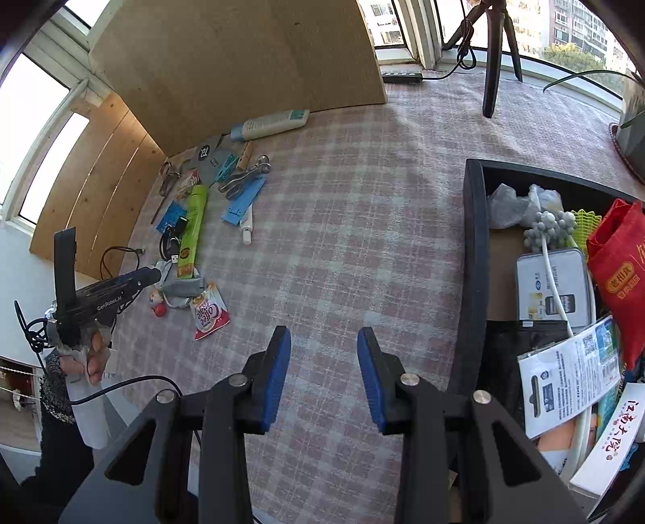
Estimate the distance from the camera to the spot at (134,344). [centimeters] 33.3 centimeters
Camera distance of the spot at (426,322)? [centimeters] 18.8 centimeters
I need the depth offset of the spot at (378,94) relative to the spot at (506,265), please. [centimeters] 10.0 centimeters
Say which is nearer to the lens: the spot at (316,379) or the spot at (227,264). the spot at (316,379)
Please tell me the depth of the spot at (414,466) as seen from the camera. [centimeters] 4.2 centimeters
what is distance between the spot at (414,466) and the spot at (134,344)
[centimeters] 47.2 centimeters
